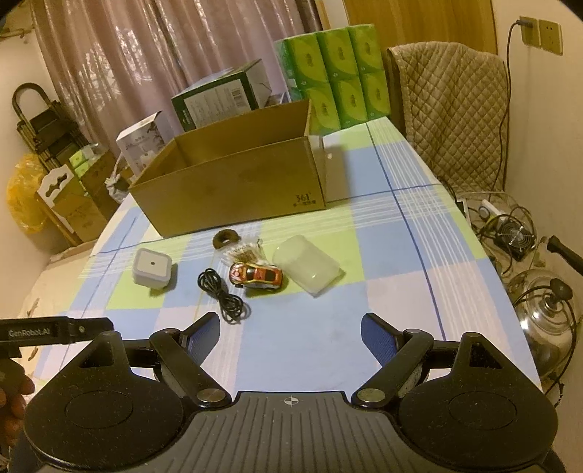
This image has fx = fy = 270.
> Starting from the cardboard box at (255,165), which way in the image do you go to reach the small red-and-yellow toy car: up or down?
down
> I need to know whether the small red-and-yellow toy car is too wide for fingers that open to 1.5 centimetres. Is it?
yes
